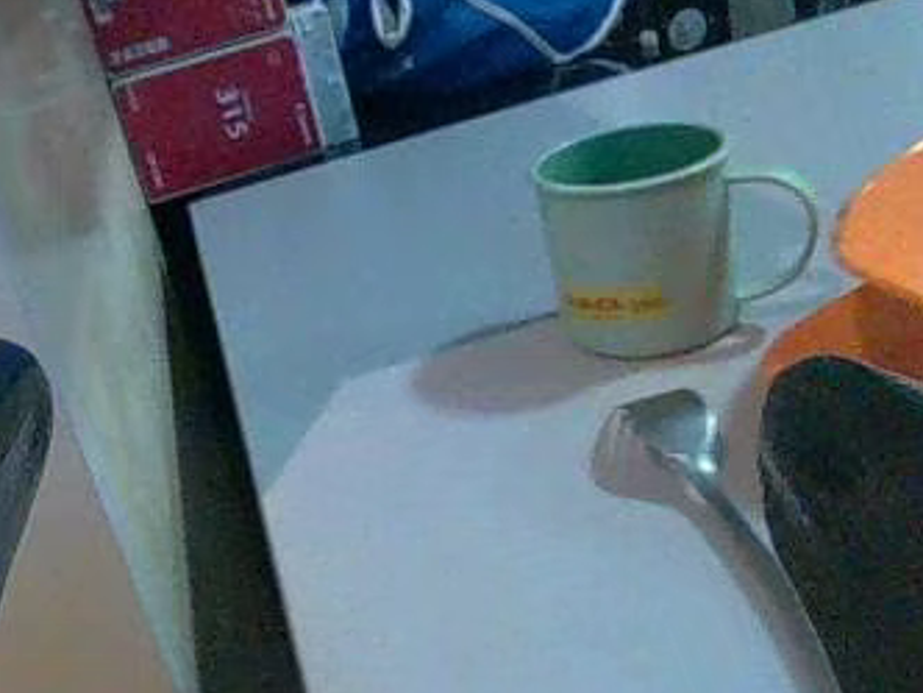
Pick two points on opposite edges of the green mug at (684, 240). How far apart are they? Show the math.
Real size ≈ 9.8 cm
Opposite edges: (663, 123), (703, 342)
Apparent size = √((703 − 663)² + (342 − 123)²) = 223 px
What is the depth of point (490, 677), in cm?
34.7
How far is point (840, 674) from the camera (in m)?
0.092
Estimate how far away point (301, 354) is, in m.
0.583
